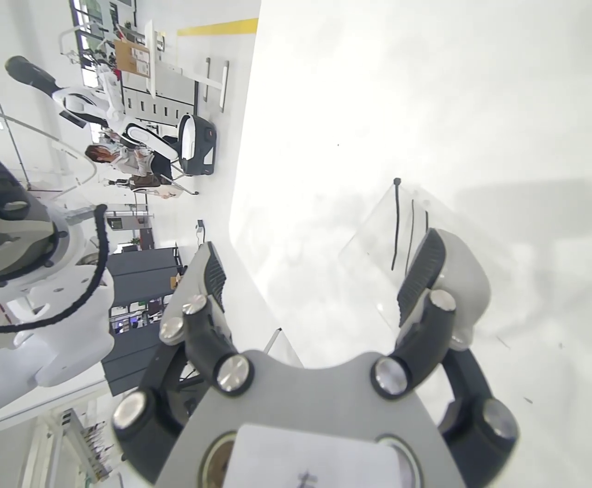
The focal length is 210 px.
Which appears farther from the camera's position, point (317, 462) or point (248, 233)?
point (248, 233)

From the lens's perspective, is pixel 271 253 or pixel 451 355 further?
pixel 271 253

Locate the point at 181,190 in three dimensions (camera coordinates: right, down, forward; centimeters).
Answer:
(-206.0, -58.5, 318.8)

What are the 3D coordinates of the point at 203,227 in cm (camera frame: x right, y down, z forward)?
(-174.8, -1.1, 324.8)

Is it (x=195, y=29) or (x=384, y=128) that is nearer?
(x=384, y=128)

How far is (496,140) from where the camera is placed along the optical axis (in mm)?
144

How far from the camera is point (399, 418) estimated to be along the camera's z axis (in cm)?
5.2

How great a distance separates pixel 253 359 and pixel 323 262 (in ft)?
0.730

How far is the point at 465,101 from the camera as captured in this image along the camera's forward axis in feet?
0.510

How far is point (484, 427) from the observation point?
5.8cm

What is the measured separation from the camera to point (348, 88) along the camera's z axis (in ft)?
0.770

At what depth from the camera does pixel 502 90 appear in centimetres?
14.0

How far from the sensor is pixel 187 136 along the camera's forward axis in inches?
92.94

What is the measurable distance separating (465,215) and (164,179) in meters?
3.704

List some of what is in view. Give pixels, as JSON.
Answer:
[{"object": "clear plastic bag", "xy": [365, 249]}]

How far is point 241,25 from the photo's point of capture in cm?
184.1

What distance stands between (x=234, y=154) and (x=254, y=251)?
80.93 inches

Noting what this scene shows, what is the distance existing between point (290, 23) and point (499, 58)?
0.989 feet
